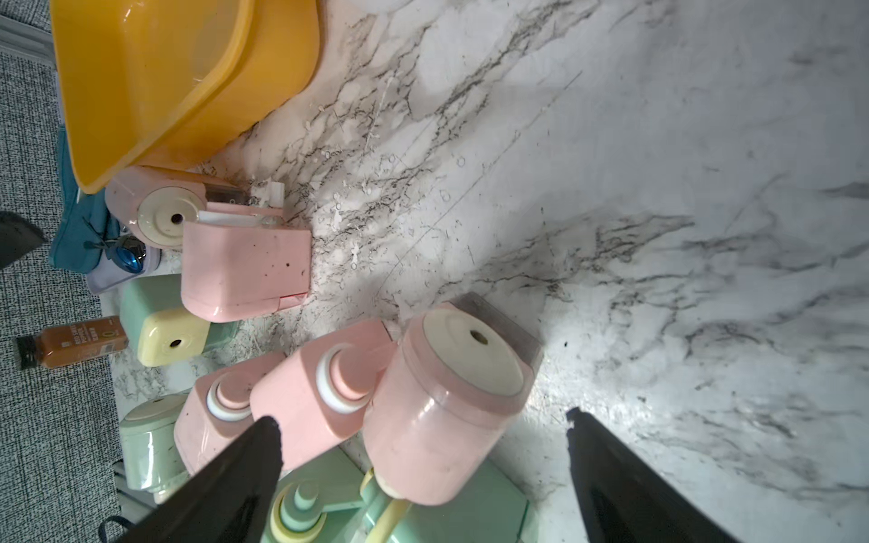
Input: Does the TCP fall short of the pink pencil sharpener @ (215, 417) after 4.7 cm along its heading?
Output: Yes.
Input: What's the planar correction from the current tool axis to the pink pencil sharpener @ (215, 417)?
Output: 152 mm to the left, then 104 mm down.
